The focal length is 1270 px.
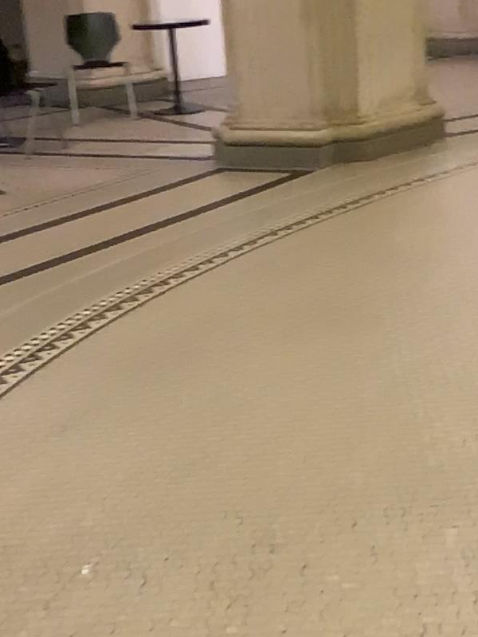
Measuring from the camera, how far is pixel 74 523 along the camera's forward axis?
3096mm

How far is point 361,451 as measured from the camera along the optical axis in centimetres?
337

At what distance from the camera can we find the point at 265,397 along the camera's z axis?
3826 millimetres

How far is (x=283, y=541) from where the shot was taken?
2.90m

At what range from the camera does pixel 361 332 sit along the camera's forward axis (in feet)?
14.4

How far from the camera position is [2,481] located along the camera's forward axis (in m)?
3.37

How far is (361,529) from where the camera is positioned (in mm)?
2923

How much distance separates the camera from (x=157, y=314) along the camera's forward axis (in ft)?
15.7
